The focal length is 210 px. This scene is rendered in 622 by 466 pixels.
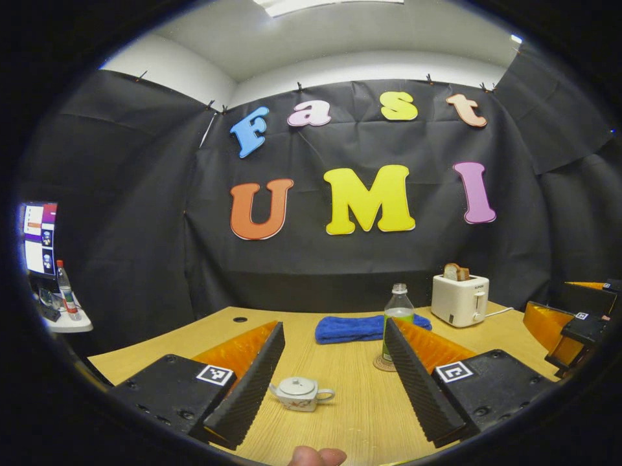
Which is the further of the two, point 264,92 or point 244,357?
point 264,92

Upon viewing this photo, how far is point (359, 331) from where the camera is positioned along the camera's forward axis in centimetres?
47.4

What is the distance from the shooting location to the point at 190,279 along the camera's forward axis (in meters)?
0.872

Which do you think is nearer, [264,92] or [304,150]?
[304,150]

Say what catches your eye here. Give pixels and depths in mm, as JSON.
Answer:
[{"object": "small white ceramic teapot", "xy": [300, 393], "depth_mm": 188}]

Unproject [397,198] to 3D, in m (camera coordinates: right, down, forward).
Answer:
(0.319, -0.150, 0.714)

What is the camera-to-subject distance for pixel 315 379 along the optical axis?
0.307 m

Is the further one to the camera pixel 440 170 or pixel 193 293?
pixel 193 293

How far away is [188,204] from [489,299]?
1.464 metres

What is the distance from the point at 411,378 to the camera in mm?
70

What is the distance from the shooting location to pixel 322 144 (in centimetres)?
83.2

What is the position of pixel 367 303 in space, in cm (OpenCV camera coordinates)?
(20.0, 29.2, 69.5)

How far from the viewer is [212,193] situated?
36.28 inches

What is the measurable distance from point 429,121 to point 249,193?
0.915 meters

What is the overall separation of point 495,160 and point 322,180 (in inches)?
31.49

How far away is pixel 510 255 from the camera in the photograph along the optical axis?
0.541 metres

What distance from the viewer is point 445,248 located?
636 millimetres

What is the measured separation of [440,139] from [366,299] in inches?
32.42
